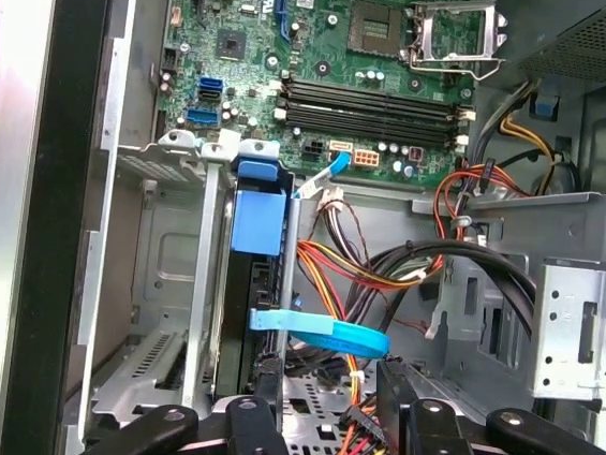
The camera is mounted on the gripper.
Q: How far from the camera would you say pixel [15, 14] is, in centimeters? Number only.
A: 15
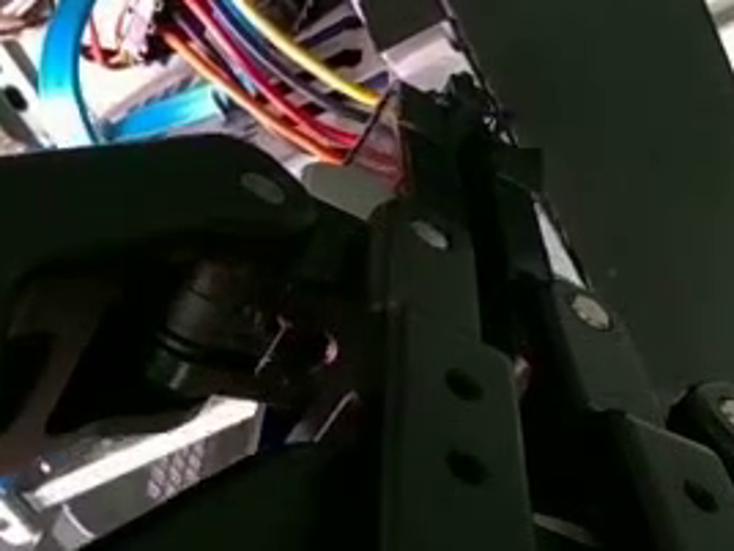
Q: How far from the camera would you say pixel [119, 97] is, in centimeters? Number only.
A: 31
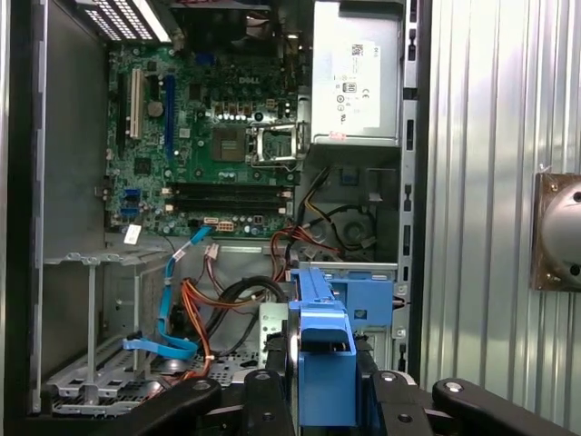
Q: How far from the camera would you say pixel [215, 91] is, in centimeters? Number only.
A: 46
